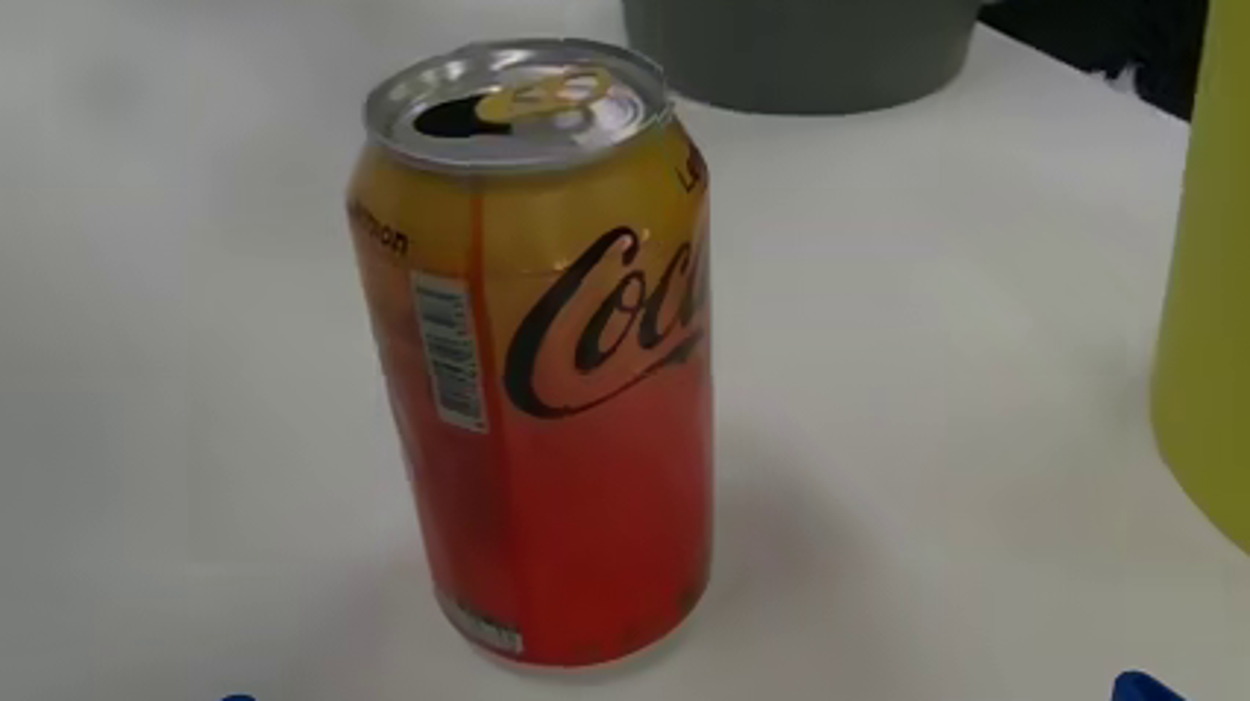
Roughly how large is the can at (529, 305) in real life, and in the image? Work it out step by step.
Physical size ~ 12.8 cm
Edge pixels: (525, 42), (535, 667)
Size in pixels = sqrt((535 - 525)**2 + (667 - 42)**2) = 625 px
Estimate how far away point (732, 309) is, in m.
0.373
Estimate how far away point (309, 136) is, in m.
0.482
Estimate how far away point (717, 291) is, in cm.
38.3
